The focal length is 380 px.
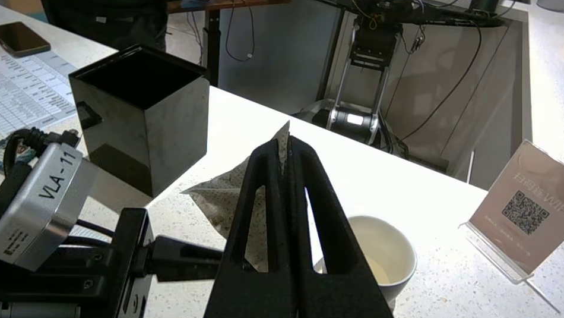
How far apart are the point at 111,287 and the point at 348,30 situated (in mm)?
1406

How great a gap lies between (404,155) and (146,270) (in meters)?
1.578

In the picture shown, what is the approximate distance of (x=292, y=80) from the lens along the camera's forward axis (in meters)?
1.663

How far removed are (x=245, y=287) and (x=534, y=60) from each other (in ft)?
4.120

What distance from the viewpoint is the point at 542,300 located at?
494 mm

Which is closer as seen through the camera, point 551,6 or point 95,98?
point 95,98

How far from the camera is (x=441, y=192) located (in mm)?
627

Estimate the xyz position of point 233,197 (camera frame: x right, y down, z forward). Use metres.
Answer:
(-0.017, 0.013, 0.130)

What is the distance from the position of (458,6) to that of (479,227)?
3.204ft

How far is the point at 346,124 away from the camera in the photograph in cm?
139.3

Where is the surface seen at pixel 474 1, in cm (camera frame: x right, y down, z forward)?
(59.4, -49.0, 124.0)

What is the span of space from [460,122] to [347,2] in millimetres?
657

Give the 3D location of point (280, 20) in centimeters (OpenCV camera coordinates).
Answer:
(-1.2, -54.5, 151.8)

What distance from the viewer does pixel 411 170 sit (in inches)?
25.97

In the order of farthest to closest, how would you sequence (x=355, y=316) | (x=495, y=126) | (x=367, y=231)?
1. (x=495, y=126)
2. (x=367, y=231)
3. (x=355, y=316)

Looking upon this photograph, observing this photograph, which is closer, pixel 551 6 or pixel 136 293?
pixel 136 293

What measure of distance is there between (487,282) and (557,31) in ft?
3.631

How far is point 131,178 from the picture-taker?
53.5 centimetres

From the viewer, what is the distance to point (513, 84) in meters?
1.247

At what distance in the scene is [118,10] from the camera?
0.934 m

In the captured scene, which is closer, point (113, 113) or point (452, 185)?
point (113, 113)

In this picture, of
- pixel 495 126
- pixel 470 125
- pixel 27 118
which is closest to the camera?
pixel 27 118

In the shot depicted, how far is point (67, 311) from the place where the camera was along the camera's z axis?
183 millimetres
